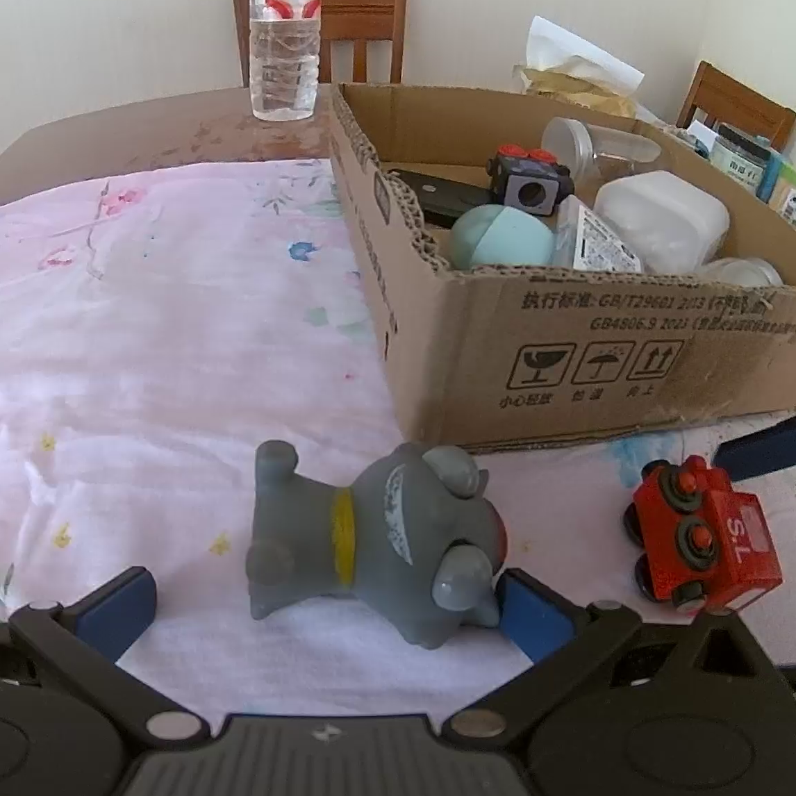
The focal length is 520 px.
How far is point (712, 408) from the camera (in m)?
0.175
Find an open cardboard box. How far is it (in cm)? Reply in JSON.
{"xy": [575, 346], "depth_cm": 14.0}
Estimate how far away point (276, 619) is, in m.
0.143
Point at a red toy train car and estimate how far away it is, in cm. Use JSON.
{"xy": [703, 541], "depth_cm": 12.4}
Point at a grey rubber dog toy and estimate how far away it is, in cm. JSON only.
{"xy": [374, 541], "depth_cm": 12.2}
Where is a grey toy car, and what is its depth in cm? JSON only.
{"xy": [530, 182], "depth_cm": 25.4}
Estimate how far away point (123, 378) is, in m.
0.195
